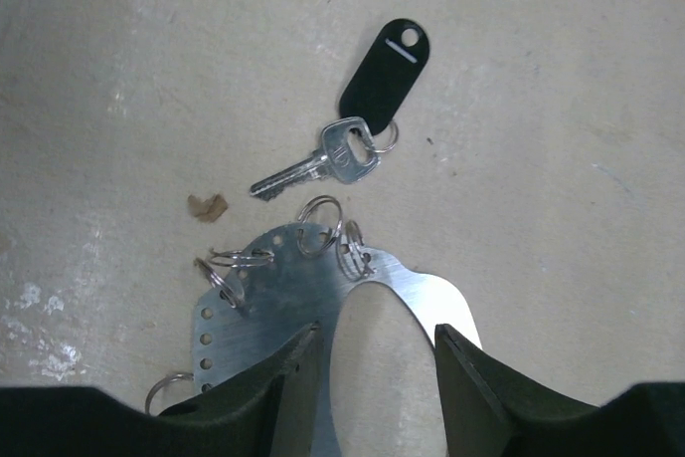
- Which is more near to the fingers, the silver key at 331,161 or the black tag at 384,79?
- the silver key
